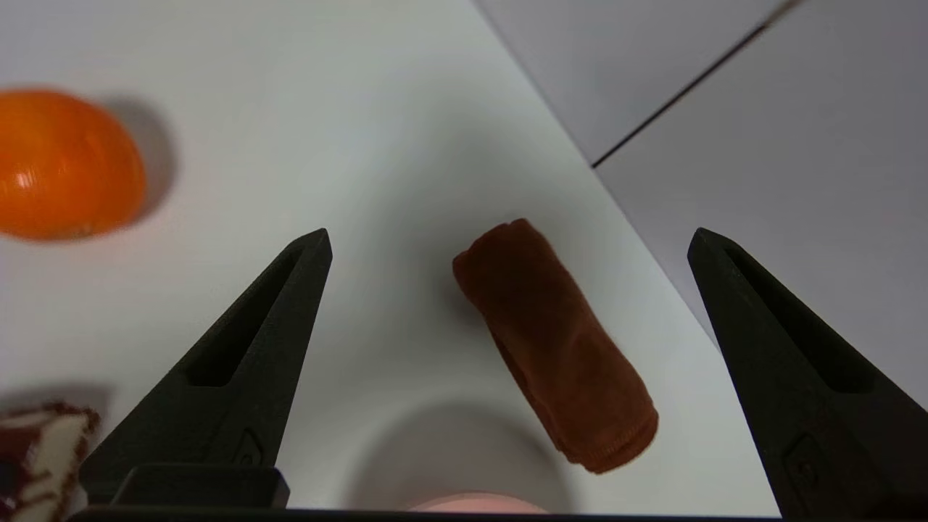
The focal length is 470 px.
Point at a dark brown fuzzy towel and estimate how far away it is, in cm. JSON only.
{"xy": [581, 385], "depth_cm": 27.2}
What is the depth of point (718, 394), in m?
0.354
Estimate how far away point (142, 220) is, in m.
0.280
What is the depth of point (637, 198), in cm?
35.0
